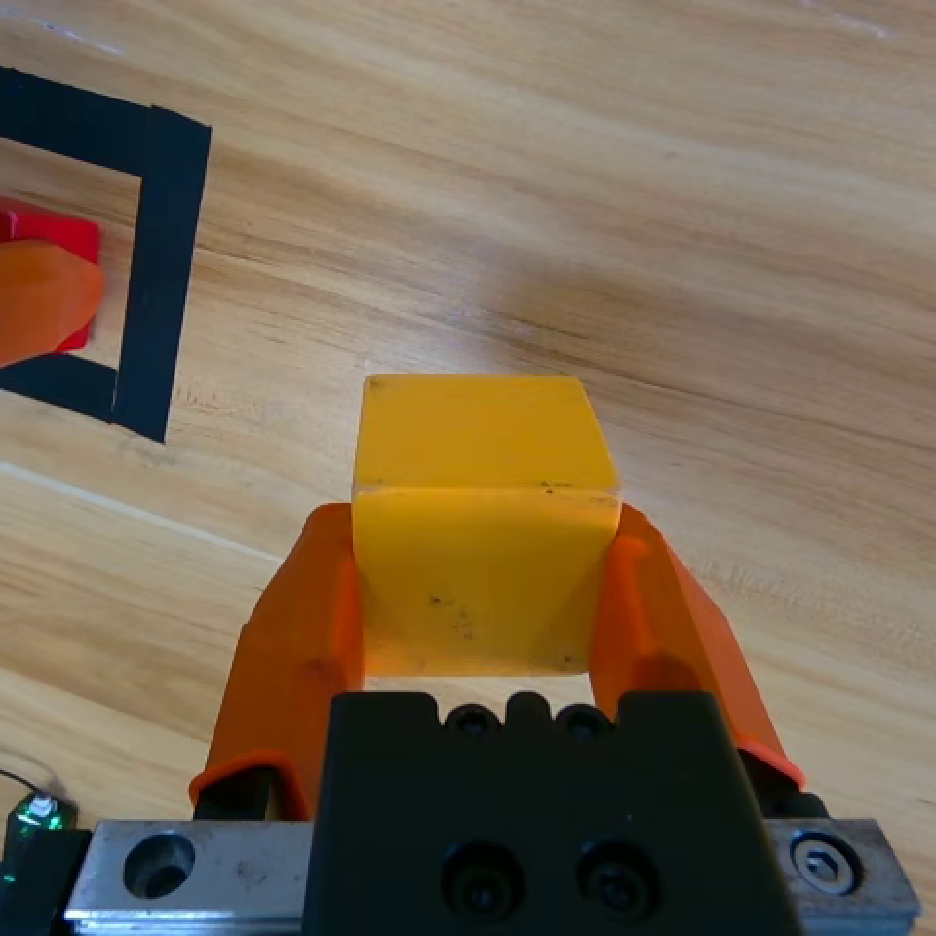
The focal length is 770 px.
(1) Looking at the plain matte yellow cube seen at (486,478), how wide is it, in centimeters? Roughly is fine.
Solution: 4 cm.
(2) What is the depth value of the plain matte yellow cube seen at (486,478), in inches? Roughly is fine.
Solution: 5 in.
